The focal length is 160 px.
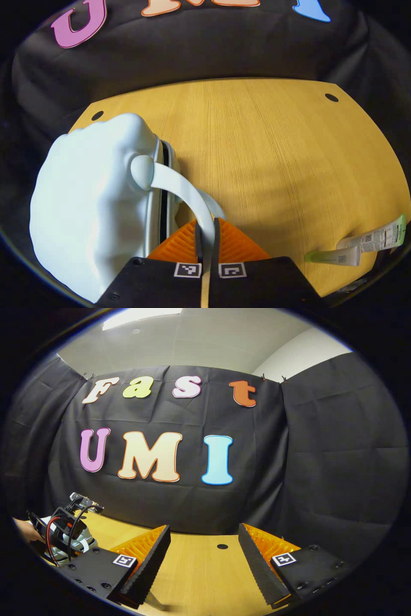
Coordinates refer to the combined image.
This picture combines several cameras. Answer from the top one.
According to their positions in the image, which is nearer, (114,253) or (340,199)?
(114,253)

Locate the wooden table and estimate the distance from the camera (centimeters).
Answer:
(270, 152), 27.4 centimeters

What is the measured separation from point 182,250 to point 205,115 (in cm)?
32.1

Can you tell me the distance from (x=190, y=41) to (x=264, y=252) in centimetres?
51.7

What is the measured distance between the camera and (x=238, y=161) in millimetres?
270

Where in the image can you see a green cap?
[334, 256]

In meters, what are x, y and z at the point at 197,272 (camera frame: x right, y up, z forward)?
(-0.005, -0.069, 0.059)

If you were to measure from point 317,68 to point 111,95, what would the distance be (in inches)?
31.55

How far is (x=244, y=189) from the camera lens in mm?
238

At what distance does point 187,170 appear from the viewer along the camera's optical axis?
272 mm

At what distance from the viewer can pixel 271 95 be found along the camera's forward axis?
385 millimetres

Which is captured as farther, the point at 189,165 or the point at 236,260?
the point at 189,165

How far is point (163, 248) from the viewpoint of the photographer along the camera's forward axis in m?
0.088

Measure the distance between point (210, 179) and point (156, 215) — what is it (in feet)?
0.415

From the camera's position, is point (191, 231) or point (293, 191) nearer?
point (191, 231)

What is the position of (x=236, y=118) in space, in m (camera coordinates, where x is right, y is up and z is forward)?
(0.068, 0.089, 0.338)

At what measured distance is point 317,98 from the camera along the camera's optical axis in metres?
0.364

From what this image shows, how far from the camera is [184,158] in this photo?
28.9 centimetres

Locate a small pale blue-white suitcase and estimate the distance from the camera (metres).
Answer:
[86, 206], 0.105 metres

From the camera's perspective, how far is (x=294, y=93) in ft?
1.250
